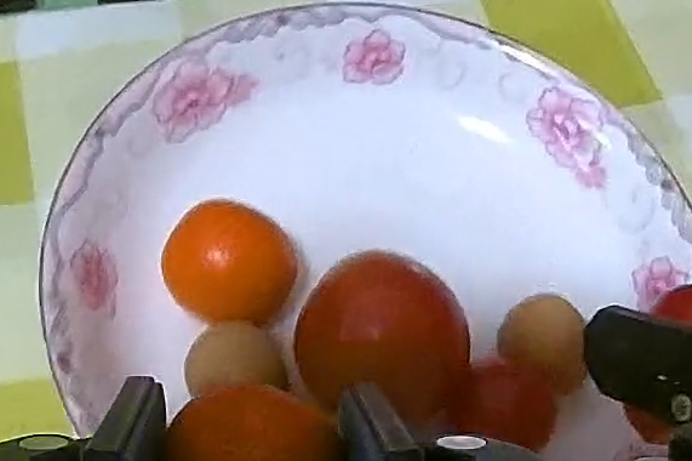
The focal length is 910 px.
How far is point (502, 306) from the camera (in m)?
0.26
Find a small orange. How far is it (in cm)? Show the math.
Position in the image: (230, 263)
Endpoints: (171, 233), (287, 297)
Size in the image = √((287 - 171)² + (297 - 233)²) = 132 px
Physical size ≈ 3.3 cm
Depth = focal length · physical size / size in the image = 910 · 3.3 / 132 = 22.8 cm
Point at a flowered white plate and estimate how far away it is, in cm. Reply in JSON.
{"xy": [371, 126], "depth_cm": 28.3}
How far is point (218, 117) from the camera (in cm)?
27.1
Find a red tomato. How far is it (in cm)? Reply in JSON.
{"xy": [505, 400], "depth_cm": 21.5}
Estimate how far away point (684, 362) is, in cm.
15.0
